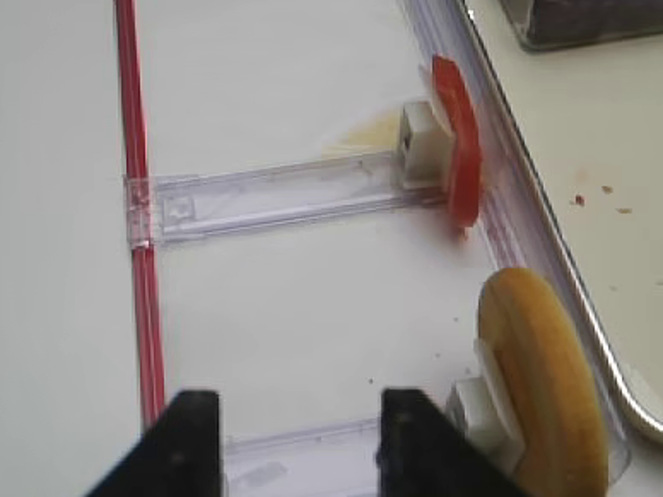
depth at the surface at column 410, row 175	39.9 cm.
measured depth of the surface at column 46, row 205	40.7 cm.
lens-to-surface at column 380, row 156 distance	42.4 cm.
